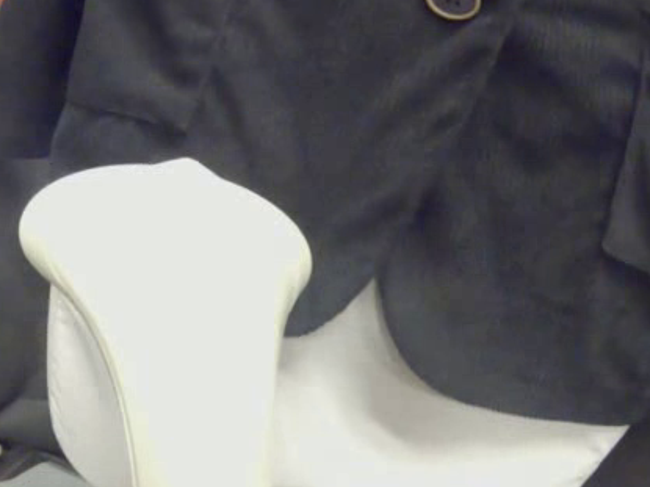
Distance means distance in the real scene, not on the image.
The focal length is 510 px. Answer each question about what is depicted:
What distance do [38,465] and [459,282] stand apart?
137.2cm

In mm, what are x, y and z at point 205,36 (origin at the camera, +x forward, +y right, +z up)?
(205, -46, 110)

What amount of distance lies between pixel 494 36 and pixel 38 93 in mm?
227

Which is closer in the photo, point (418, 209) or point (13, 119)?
point (418, 209)

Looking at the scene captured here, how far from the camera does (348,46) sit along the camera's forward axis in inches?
7.97

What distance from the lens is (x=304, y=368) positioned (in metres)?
0.24

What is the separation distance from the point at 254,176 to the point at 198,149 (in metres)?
0.03

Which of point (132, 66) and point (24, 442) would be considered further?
point (24, 442)

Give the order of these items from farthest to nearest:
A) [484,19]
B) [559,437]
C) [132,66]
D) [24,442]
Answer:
[24,442] > [559,437] > [132,66] > [484,19]

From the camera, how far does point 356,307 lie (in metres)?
0.23

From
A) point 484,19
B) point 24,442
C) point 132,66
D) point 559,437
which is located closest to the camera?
point 484,19

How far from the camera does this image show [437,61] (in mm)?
196

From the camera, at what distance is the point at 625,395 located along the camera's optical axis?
0.23 m

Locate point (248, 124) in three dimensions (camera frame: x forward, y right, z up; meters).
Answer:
(0.213, -0.030, 0.060)

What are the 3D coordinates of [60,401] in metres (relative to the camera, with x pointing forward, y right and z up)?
(0.272, -0.166, -0.110)

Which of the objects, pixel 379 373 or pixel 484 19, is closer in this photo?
pixel 484 19

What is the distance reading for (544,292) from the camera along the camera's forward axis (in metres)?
0.22

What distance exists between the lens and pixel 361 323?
23.3 cm

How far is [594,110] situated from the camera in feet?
0.66

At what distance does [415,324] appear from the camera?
0.23 m

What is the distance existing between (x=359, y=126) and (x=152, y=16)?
4.33 inches

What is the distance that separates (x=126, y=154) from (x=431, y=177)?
0.14 metres

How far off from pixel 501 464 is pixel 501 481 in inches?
0.51
